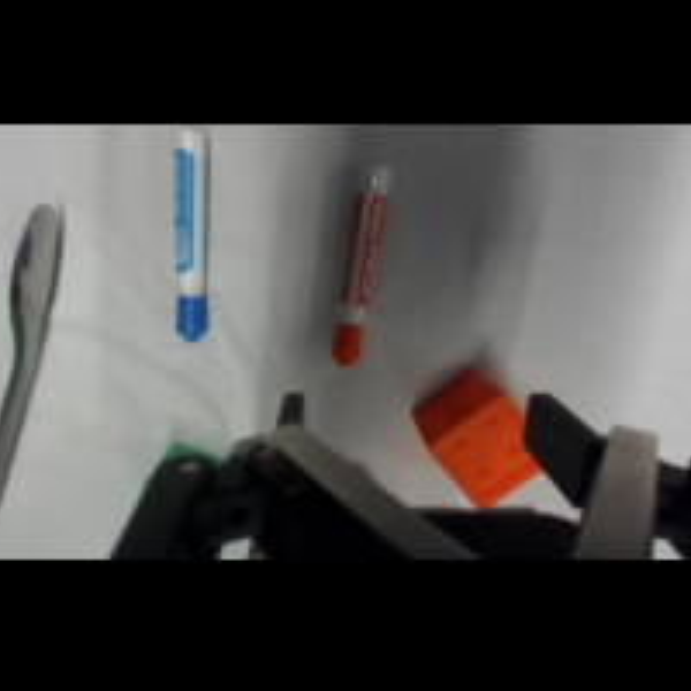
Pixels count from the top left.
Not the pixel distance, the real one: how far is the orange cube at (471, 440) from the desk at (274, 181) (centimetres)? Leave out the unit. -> 19.8
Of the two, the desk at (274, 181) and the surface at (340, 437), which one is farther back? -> surface at (340, 437)
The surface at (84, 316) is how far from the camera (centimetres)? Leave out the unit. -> 27.1
